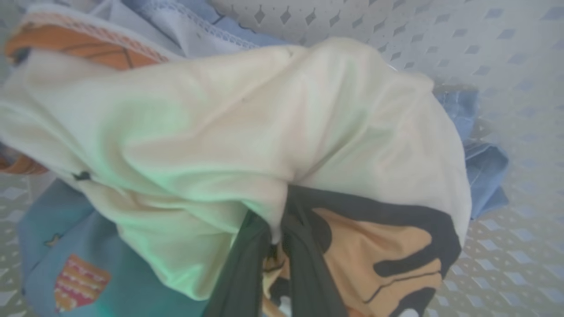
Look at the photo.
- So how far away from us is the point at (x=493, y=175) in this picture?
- ~8.5 cm
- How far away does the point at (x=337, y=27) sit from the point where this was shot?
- ~8.8 cm
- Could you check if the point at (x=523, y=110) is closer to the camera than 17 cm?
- Yes
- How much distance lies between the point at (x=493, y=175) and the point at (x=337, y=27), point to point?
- ~8.8 cm
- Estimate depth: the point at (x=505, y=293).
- ~8.8 cm
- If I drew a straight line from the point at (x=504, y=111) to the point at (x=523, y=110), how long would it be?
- ~0.6 cm
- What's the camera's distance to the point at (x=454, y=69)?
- ~8.8 cm
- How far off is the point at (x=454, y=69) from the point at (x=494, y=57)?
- ~1.4 cm
